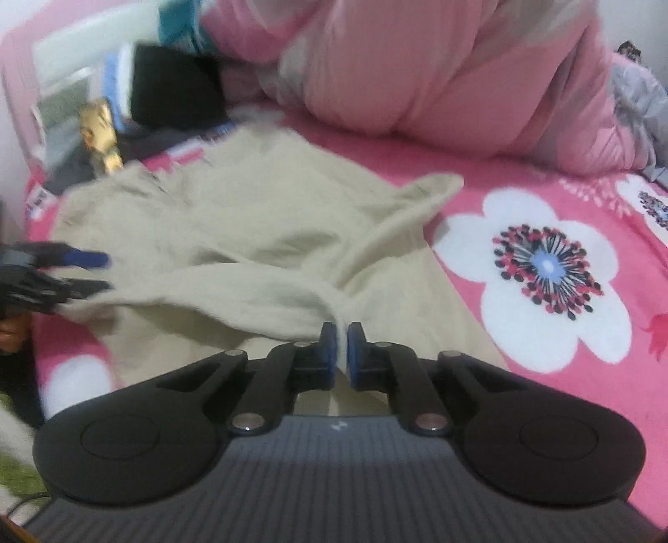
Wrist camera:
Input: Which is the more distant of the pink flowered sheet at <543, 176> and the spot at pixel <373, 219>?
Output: the pink flowered sheet at <543, 176>
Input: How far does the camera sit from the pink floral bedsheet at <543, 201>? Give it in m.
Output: 0.340 meters
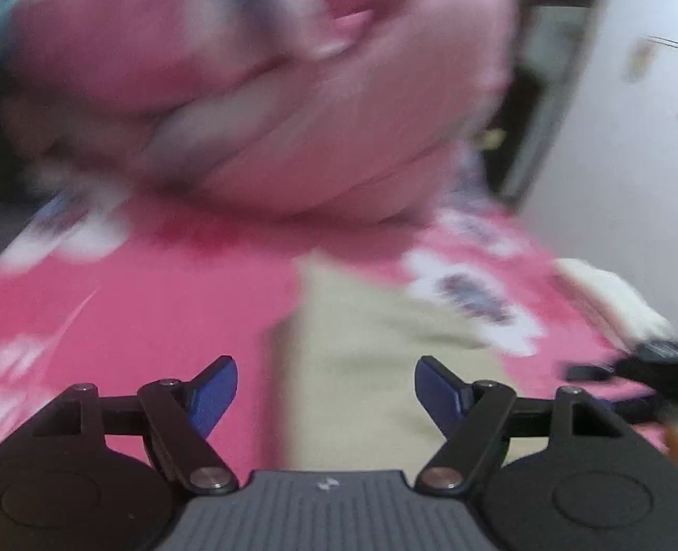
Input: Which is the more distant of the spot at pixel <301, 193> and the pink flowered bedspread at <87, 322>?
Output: the spot at pixel <301, 193>
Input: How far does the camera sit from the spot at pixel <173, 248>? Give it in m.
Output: 0.415 meters
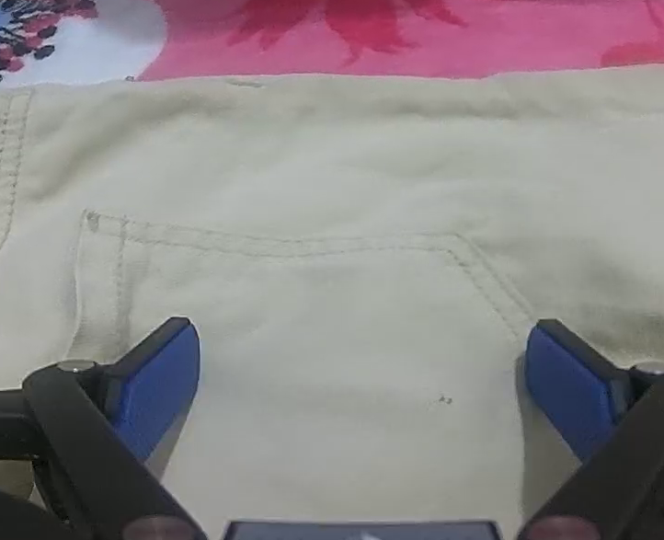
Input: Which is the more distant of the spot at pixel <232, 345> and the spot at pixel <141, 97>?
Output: the spot at pixel <141, 97>
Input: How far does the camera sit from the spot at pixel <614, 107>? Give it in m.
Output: 0.225 meters
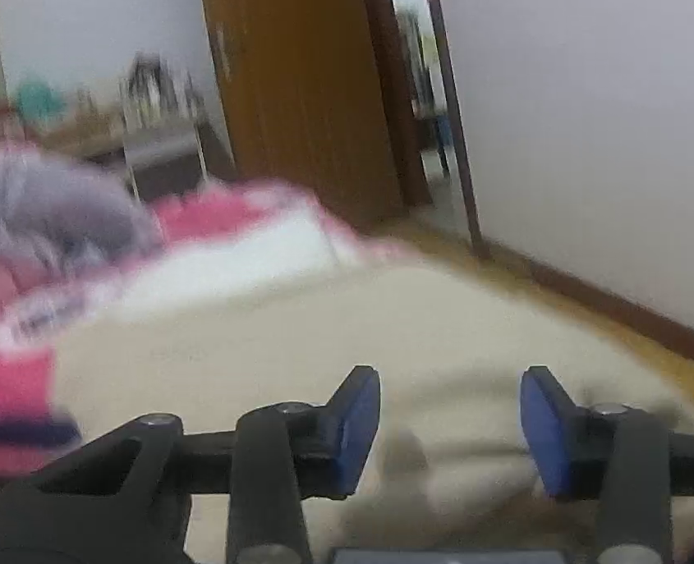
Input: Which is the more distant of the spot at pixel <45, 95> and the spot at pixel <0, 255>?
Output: the spot at pixel <45, 95>
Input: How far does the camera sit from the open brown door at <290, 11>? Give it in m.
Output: 2.106 meters
